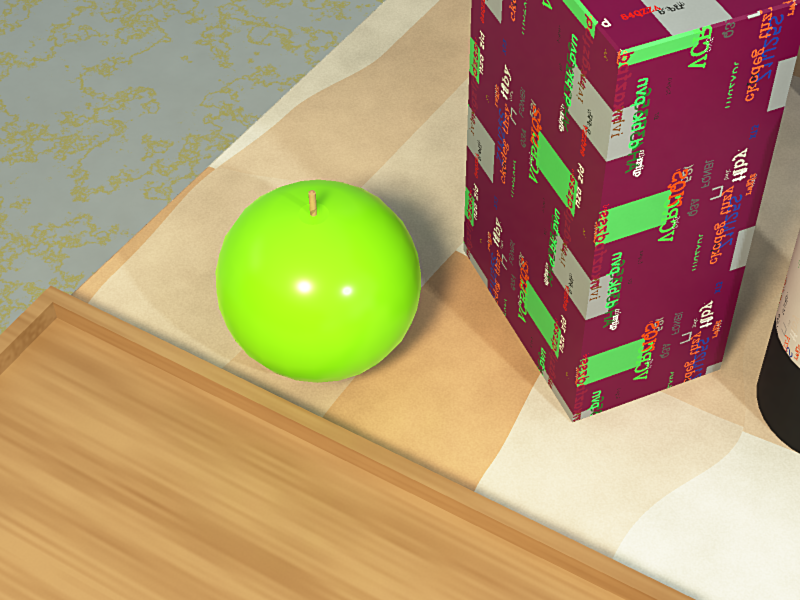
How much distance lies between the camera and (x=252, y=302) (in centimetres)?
50.1

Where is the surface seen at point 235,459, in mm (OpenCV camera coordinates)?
(-58, 56, 516)

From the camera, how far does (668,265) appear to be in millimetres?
482

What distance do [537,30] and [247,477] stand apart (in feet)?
0.605

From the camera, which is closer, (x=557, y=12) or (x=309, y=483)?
(x=557, y=12)

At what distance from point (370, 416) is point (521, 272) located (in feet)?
0.249

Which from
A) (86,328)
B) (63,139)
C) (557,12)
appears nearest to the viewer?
(557,12)

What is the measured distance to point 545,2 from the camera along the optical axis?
43.8 centimetres

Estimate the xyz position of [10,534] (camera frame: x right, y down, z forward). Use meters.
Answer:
(-0.133, 0.080, 0.496)

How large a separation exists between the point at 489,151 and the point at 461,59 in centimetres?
15.5

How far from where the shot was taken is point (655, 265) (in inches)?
18.86

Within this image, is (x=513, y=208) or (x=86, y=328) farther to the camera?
(x=86, y=328)

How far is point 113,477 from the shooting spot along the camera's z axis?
0.511 meters

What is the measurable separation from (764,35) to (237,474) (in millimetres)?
231

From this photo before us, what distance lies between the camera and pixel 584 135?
440mm

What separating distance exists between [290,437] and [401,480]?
0.150 ft

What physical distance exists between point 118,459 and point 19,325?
7.0 cm

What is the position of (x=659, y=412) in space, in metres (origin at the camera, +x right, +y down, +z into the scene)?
(0.095, 0.041, 0.531)

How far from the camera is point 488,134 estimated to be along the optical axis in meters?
0.518

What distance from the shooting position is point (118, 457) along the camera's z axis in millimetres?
517

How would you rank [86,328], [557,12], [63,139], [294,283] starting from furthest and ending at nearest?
[63,139] > [86,328] > [294,283] > [557,12]

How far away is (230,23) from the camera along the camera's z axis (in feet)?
6.545
